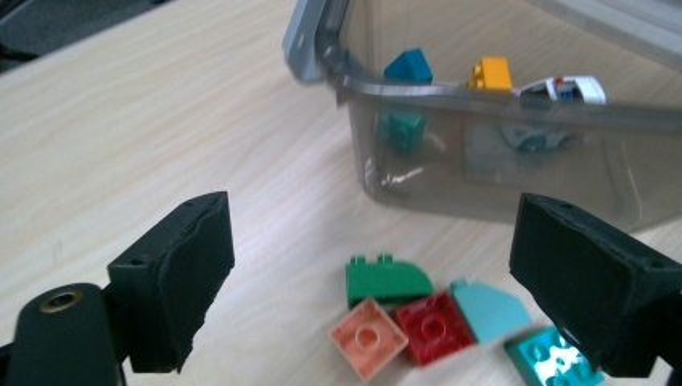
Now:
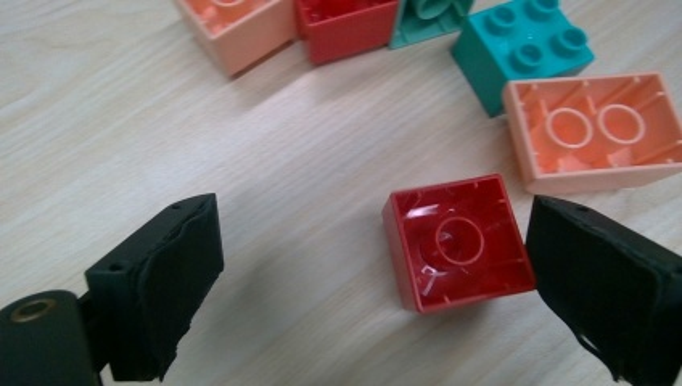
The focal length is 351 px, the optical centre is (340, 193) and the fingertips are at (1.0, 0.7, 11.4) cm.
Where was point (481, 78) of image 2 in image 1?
[529, 379]
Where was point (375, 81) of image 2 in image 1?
[457, 375]
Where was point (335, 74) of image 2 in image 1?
[429, 371]
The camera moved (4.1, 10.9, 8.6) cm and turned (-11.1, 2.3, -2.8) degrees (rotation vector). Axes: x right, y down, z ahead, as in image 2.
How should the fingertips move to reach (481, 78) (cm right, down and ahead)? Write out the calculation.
Same point in image 1: (529, 379)
Lens distortion: small
Without the rotation = (529, 379) rotated by (11.1, -2.3, 2.8) degrees = (491, 304)
Parallax in y = 304 - 78 = 226 px
Pixels from centre = 304 - 193 = 111 px
Depth = (focal length * move down - pixels from centre * move ahead) / parallax = (351 * 10.9 - 111 * 8.6) / 226 = (3825.9 - 954.6) / 226 = 2871.3 / 226 = 12.7 cm
Right of the camera = (x - centre x) * depth / focal length = (481 - 340) * 12.7 / 351 = 5.1 cm
Down from the camera = (y - centre y) * depth / focal length = (78 - 193) * 12.7 / 351 = -4.2 cm
Offset = (right, down, depth) - fingertips = (5.1, -4.2, 12.7) - (1.0, 0.7, 11.4) = (4.1, -4.9, 1.3) cm
Between the fingers? no
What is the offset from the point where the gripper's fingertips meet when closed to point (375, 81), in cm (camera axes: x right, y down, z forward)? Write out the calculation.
Same point in image 1: (457, 375)
Lens distortion: small
Without the rotation = (457, 375) rotated by (11.1, -2.3, 2.8) degrees = (427, 299)
Parallax in y = 299 - 81 = 218 px
Pixels from centre = 299 - 193 = 106 px
Depth = (focal length * move down - pixels from centre * move ahead) / parallax = (351 * 10.9 - 106 * 8.6) / 218 = (3825.9 - 911.6) / 218 = 2914.3 / 218 = 13.4 cm
Right of the camera = (x - centre x) * depth / focal length = (375 - 340) * 13.4 / 351 = 1.3 cm
Down from the camera = (y - centre y) * depth / focal length = (81 - 193) * 13.4 / 351 = -4.3 cm
Offset = (right, down, depth) - fingertips = (1.3, -4.3, 13.4) - (1.0, 0.7, 11.4) = (0.3, -5.0, 2.0) cm
Between the fingers? no
